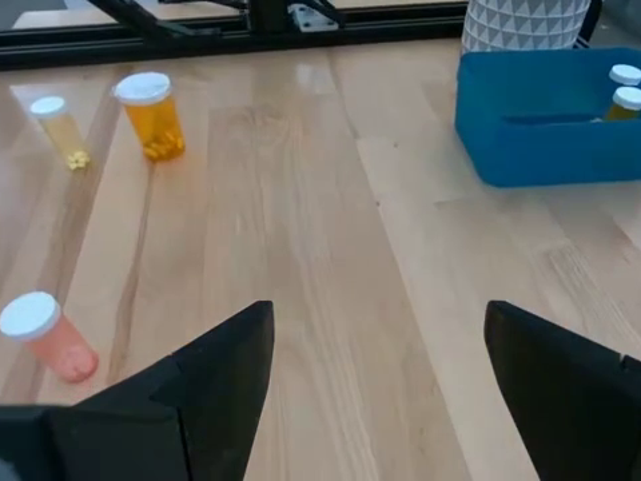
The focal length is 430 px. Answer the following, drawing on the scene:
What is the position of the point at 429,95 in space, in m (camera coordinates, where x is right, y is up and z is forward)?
(0.122, 0.161, 0.477)

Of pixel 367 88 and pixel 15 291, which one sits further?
pixel 367 88

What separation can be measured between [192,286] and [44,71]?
40.6cm

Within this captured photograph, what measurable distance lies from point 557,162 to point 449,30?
1.013 ft

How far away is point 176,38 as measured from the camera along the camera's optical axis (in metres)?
0.531

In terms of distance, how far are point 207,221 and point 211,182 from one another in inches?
1.89

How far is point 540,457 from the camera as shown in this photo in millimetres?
81

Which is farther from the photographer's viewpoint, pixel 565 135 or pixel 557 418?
pixel 565 135

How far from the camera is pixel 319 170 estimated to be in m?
0.392

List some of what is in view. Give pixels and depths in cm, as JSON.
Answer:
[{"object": "orange bottle", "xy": [151, 114], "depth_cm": 37.1}]

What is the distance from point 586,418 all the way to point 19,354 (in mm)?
314

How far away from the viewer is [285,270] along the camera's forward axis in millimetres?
316

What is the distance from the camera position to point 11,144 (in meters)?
0.429

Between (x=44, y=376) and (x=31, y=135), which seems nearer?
(x=44, y=376)

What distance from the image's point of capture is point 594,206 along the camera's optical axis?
0.351 metres

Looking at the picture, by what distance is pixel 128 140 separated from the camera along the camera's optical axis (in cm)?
42.9

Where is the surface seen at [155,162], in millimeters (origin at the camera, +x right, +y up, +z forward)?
(-152, 72, 405)

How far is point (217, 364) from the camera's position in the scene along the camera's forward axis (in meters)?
0.071
